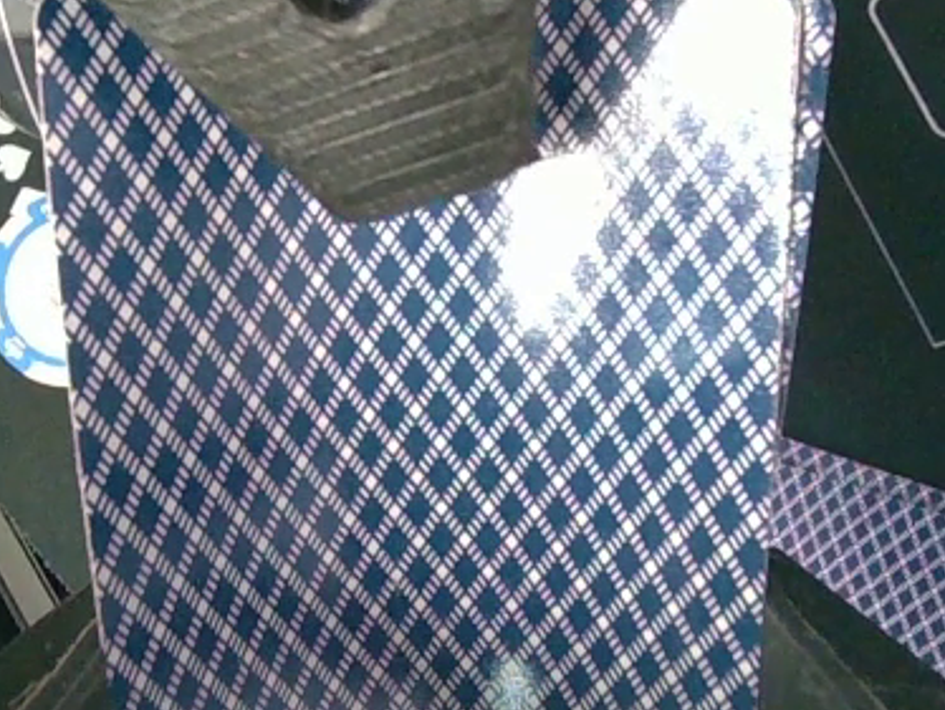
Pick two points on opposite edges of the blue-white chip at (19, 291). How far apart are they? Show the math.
Actual size ≈ 3.3 cm
Opposite edges: (10, 217), (30, 378)
Size in the image = √((30 - 10)² + (378 - 217)²) = 162 px
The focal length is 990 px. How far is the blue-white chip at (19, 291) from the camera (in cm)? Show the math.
Distance from the camera = focal length × actual size / size in the image = 990 × 3.3 / 162 = 20.2 cm
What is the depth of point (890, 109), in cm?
19.9
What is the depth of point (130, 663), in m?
0.077
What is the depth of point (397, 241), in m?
0.071
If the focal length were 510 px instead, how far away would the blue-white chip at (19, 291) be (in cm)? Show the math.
Distance from the camera = focal length × actual size / size in the image = 510 × 3.3 / 162 = 10.4 cm
